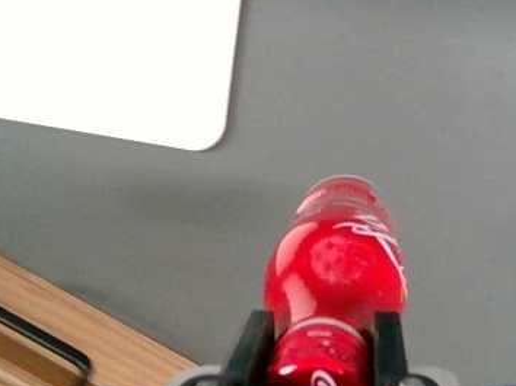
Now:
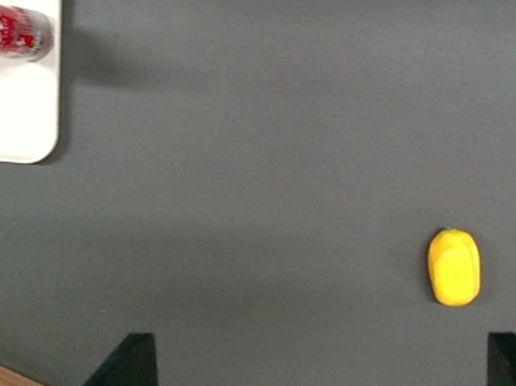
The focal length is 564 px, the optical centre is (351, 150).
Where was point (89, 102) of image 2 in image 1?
[256, 94]
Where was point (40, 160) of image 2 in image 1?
[207, 148]
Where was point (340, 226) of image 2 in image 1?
[487, 232]
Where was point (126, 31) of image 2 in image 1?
[300, 28]
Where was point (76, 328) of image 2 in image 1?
[222, 307]
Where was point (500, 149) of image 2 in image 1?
out of view
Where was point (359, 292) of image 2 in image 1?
[497, 294]
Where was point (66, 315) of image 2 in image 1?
[213, 295]
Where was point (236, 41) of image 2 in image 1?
[408, 47]
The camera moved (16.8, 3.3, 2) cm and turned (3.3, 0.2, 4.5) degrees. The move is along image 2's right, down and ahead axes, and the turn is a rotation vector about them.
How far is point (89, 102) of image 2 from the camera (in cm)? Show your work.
In image 1: (256, 94)
Lens distortion: small
Without the rotation = (256, 94) rotated by (-3.3, -0.2, -4.5) degrees = (252, 134)
Shift in x = 252 − 89 = 163 px
Pixels from centre = 252 − 351 = -99 px
Depth = (focal length × move right − pixels from centre × move ahead) / shift = (564 × 16.8 − (-99) × 2) / 163 = (9475.2 − (-198)) / 163 = 9673.2 / 163 = 59.3 cm
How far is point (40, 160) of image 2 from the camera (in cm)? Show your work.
In image 1: (207, 148)
Lens distortion: small
Without the rotation = (207, 148) rotated by (-3.3, -0.2, -4.5) degrees = (206, 192)
Shift in x = 206 − 40 = 166 px
Pixels from centre = 206 − 351 = -145 px
Depth = (focal length × move right − pixels from centre × move ahead) / shift = (564 × 16.8 − (-145) × 2) / 166 = (9475.2 − (-290)) / 166 = 9765.2 / 166 = 58.8 cm
